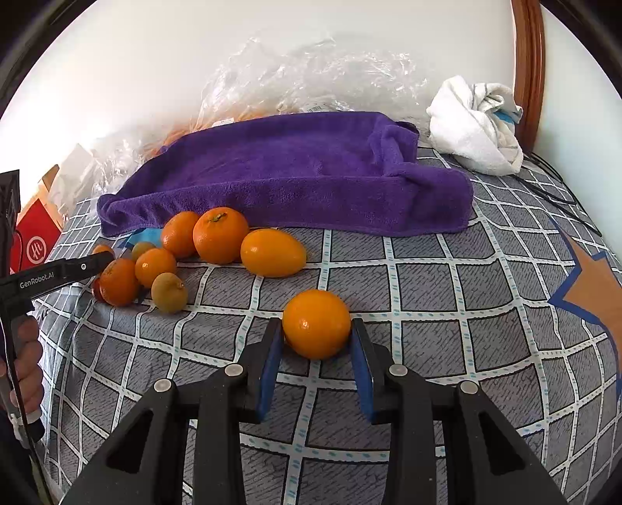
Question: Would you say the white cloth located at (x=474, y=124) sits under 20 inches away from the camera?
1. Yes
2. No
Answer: 1

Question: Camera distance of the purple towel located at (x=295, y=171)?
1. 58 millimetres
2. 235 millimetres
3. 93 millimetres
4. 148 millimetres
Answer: 2

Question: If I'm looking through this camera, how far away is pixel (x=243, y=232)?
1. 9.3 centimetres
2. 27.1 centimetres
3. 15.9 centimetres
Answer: 3

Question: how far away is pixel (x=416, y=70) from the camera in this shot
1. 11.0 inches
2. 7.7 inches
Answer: 1

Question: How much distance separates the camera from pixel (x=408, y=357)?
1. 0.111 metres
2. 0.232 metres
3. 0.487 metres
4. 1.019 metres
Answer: 1

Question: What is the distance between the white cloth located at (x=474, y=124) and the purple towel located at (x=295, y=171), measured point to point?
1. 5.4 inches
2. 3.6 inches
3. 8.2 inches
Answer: 3

